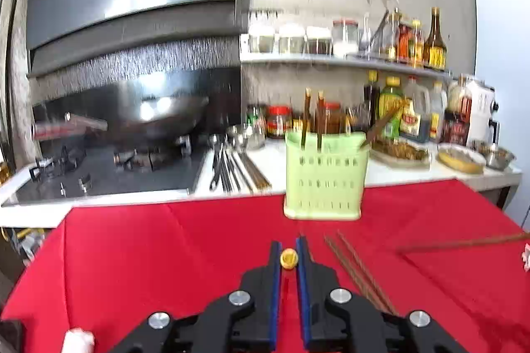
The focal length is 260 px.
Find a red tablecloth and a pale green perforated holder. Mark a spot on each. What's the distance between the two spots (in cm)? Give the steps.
Red tablecloth: at (162, 260), depth ≈ 33.9 cm
Pale green perforated holder: at (326, 177), depth ≈ 41.7 cm
Gap across the image ≈ 28.0 cm
Depth gap = 41.7 - 33.9 = 7.8 cm
Total distance = √(gap across the image² + depth gap²) = √(28.0² + 7.8²) = 29.1 cm
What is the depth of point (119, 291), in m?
0.275
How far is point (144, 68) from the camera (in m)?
0.722
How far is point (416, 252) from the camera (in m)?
0.361
